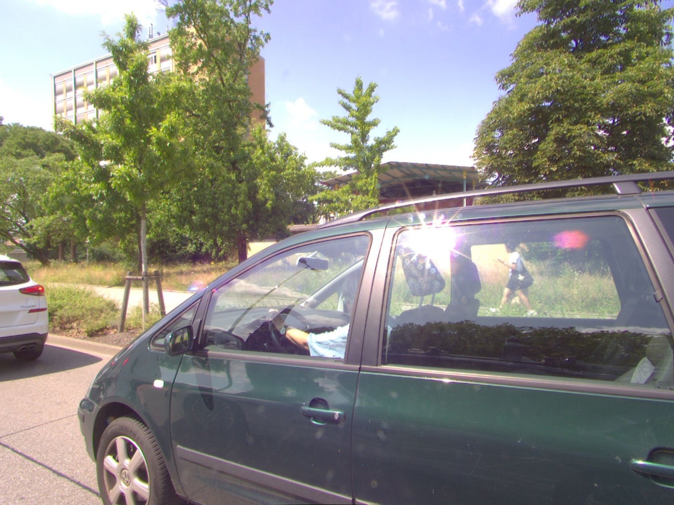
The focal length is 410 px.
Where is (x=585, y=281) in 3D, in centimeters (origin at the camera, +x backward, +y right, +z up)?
(-132, 78, -9)

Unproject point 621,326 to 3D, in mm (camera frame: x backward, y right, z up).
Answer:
(-2476, 1664, -421)

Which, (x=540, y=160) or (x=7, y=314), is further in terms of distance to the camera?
(x=540, y=160)

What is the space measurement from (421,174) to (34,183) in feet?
121

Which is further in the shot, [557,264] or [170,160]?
[170,160]

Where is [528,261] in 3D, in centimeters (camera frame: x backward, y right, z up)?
(-146, 66, -3)

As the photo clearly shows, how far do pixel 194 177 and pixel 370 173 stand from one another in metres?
9.42

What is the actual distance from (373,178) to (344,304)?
13232 mm

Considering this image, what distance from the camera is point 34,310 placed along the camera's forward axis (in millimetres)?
5794

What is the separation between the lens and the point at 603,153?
12.3m

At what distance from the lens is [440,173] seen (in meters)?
45.3

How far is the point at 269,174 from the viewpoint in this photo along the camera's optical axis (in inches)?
682

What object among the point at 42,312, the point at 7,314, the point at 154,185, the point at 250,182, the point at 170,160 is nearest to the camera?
the point at 7,314

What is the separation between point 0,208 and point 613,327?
3382 centimetres

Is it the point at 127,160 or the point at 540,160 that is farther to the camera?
the point at 540,160

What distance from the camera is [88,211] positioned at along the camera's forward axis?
17183 millimetres

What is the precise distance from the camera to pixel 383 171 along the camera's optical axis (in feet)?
53.9

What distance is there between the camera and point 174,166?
7.88 meters

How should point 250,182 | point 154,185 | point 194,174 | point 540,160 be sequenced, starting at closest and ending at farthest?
point 154,185 → point 194,174 → point 540,160 → point 250,182

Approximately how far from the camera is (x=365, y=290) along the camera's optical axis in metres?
2.02

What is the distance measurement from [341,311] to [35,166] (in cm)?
3134

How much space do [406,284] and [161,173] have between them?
689cm

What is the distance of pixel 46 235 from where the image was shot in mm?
25965
